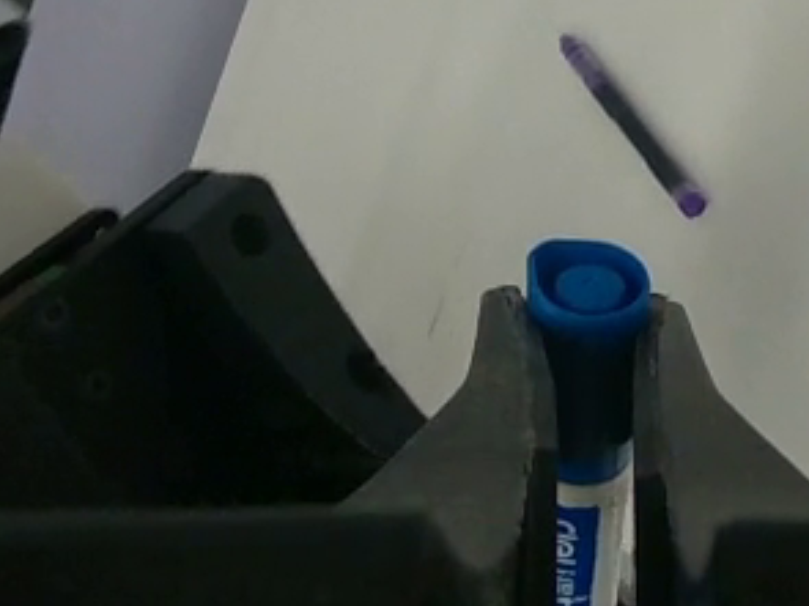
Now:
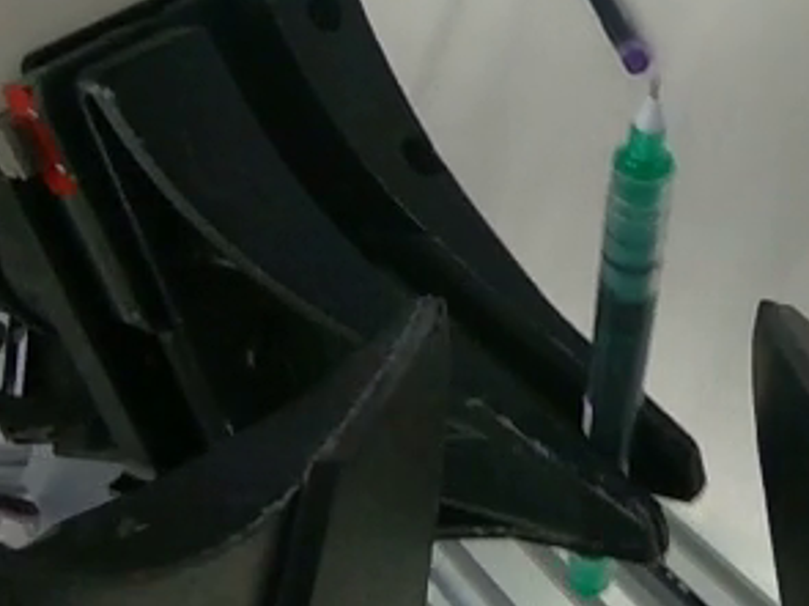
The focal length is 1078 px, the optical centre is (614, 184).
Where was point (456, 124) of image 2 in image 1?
[490, 284]
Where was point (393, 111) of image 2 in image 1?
moved
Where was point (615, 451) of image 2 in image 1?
moved
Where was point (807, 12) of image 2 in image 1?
out of view
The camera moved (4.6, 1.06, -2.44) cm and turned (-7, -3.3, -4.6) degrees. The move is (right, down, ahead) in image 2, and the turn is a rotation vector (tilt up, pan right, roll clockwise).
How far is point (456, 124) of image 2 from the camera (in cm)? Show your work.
In image 1: (490, 284)
Lens distortion: small
Without the rotation = (490, 284) rotated by (7, 3.3, 4.6) degrees = (551, 144)
Disparity in x = 551 - 456 = 95 px
Pixels from centre = 551 - 614 = -63 px
Depth = (focal length · move right - pixels from centre · move ahead) / disparity = (1078 · 4.6 - (-63) · (-2.44)) / 95 = (4958.8 - 153.72) / 95 = 4805.08 / 95 = 50.6 cm
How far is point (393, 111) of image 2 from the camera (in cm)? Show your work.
In image 1: it moved, so can't triangulate
Estimated depth ≈ 20.3 cm
